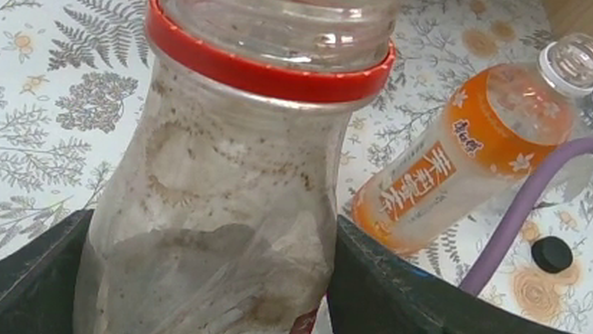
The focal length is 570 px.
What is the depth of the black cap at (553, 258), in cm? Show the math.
Actual span ≈ 2.9 cm
Opposite edges: (543, 237), (560, 271)
Span in the image = √((560 − 543)² + (271 − 237)²) = 38 px
Depth = focal length × actual span ÷ span in the image = 570 × 2.9 ÷ 38 = 43.5 cm
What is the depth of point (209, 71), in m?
0.08
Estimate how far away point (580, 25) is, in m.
0.58
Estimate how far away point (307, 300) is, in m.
0.11
